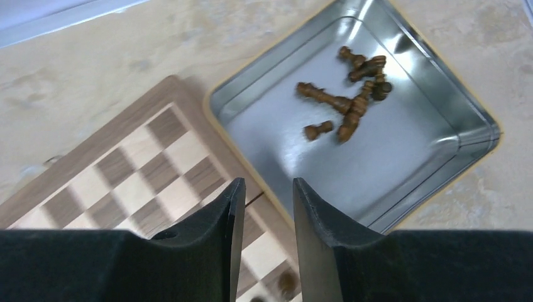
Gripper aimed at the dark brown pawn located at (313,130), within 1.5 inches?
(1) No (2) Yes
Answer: (1)
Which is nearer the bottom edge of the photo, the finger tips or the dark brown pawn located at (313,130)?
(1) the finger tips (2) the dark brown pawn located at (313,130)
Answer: (1)
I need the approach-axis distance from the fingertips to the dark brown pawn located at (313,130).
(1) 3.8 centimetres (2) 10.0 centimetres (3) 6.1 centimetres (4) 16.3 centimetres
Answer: (2)
